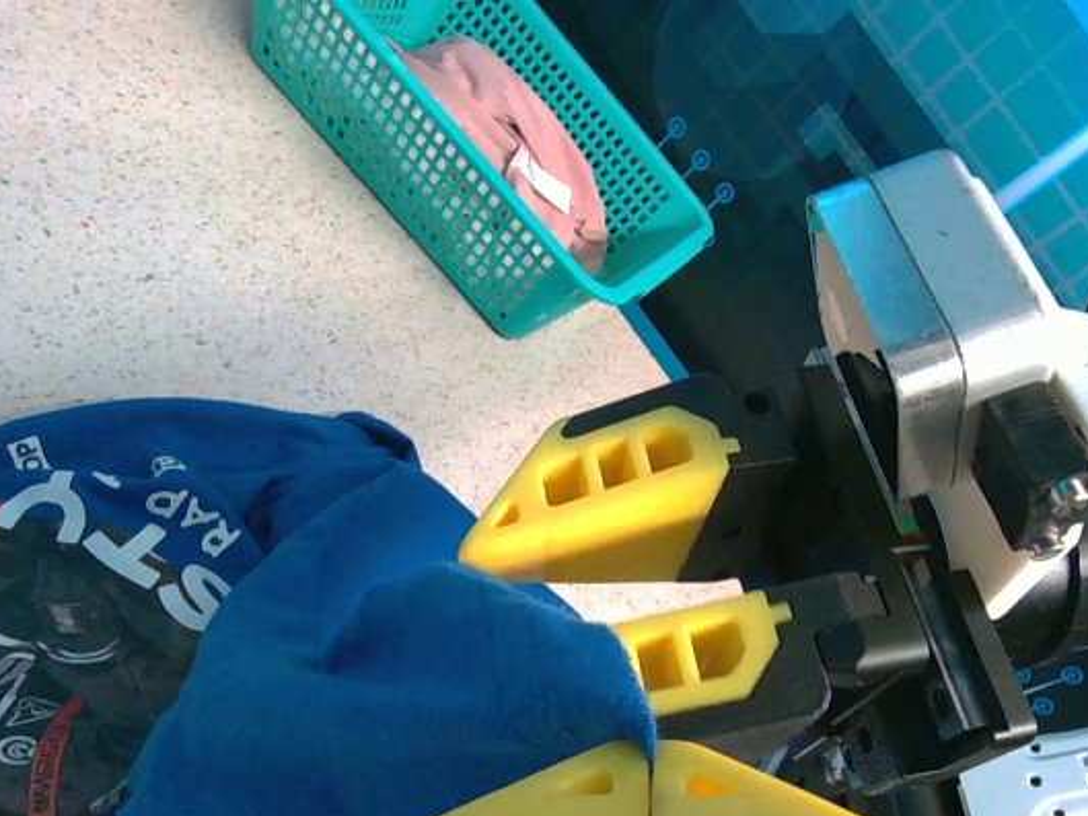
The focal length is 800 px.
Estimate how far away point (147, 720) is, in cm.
28.6
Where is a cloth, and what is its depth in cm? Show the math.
Location: (496, 107)
Edge pixels: (438, 41), (605, 233)
Apparent size = sqrt((605 - 438)^2 + (233 - 41)^2) = 254 px
True size: about 20.1 cm
Depth = focal length * true size / apparent size = 800 * 20.1 / 254 = 63.3 cm
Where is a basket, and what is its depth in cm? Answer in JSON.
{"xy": [321, 50], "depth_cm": 52.8}
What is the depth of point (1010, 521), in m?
0.129
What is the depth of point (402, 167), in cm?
55.3
